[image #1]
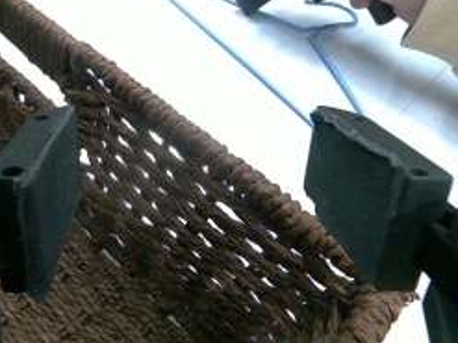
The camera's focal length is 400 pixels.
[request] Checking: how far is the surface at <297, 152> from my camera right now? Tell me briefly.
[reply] The depth of the surface at <297, 152> is 32.4 centimetres.
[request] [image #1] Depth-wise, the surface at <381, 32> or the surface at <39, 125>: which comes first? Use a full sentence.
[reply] For the surface at <381, 32> versus the surface at <39, 125>, closer to the camera is the surface at <39, 125>.
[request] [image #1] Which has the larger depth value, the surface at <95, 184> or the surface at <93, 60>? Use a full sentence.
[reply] Of the surface at <95, 184> and the surface at <93, 60>, the one farther from the camera is the surface at <95, 184>.
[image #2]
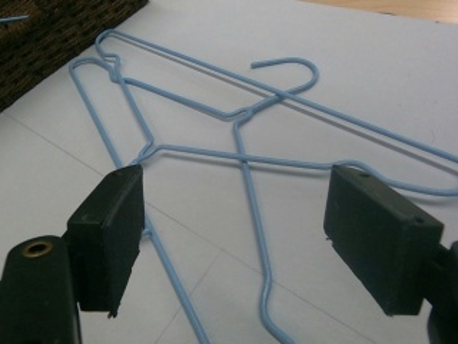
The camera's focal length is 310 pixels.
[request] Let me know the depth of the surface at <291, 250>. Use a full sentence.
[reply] Along the camera's viewing axis, the surface at <291, 250> is 19.3 centimetres out.
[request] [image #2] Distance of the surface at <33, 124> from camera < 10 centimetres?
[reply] no
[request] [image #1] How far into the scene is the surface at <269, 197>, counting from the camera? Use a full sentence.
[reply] Judging by eye, the surface at <269, 197> is 13.2 centimetres from the camera.
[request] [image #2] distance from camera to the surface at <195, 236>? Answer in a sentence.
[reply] The distance from the camera to the surface at <195, 236> comes out to 20.5 centimetres.
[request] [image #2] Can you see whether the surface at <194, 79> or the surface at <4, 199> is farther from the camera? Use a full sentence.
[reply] Of the surface at <194, 79> and the surface at <4, 199>, the more distant from the viewpoint is the surface at <194, 79>.
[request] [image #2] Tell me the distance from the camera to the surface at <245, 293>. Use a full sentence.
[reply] The surface at <245, 293> appears at a camera distance of 18.1 centimetres.
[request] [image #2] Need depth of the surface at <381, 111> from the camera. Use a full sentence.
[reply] The surface at <381, 111> has a depth from the camera of 25.0 centimetres.
